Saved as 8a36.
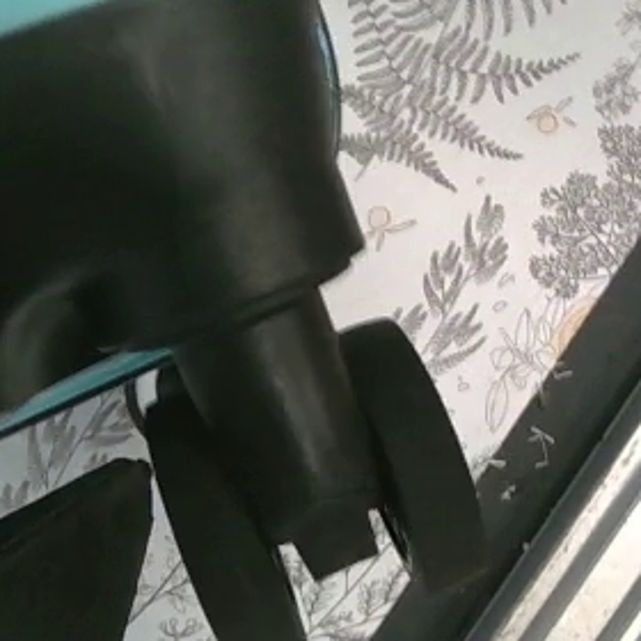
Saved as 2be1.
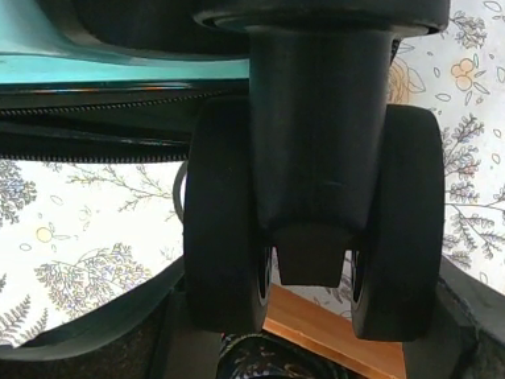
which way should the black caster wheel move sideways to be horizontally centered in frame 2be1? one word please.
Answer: Left.
